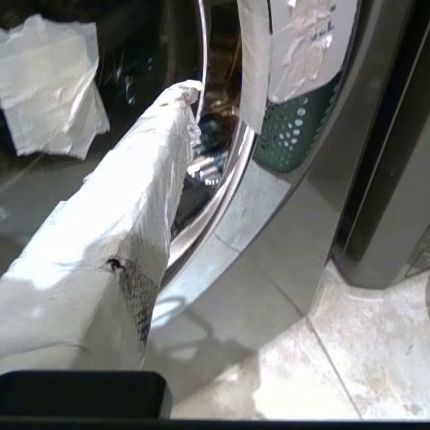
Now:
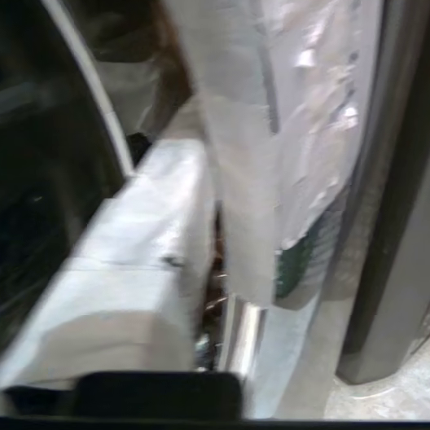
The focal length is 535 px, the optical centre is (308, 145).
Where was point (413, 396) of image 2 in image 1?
[397, 310]
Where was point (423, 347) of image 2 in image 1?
[418, 277]
